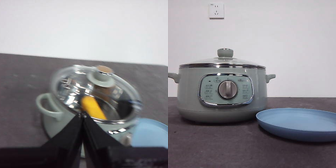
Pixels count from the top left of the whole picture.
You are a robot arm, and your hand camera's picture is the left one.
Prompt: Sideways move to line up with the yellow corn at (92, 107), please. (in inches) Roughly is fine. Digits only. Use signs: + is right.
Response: +1

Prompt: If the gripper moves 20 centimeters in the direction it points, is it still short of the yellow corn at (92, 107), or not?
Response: yes

